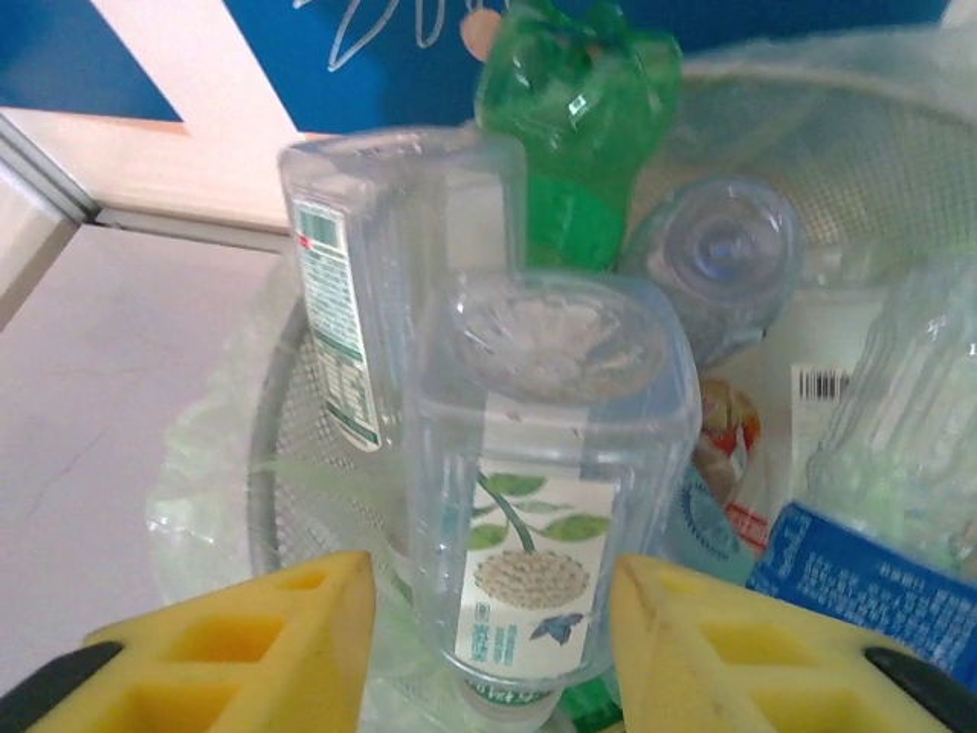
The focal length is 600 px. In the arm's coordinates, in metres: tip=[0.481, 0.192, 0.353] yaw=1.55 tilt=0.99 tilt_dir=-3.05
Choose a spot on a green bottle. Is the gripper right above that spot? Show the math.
Green bottle: at (573, 107)
Where the gripper would land: (527, 616)
Error right in the picture ≈ 0.020 m
Error up in the picture ≈ 0.136 m
Picture right, in the arm's axes = (cos(yaw), sin(yaw)) = (cos(1.55), sin(1.55)) = (0.021, 1.000)
Picture up, in the arm's axes = (-sin(yaw), cos(yaw)) = (-1.000, 0.021)
Move = error right × picture right + error up × picture up = 0.020 × (0.021, 1.000) + 0.136 × (-1.000, 0.021) = (-0.136, 0.023) m
Target = tip + move = (0.481, 0.192) + (-0.136, 0.023) = (0.345, 0.215) m
Distance to move = √((-0.136)² + 0.023²) = 0.138 m
Lined up (within 0.02 m)? 0.138 ≥ 0.02, so no
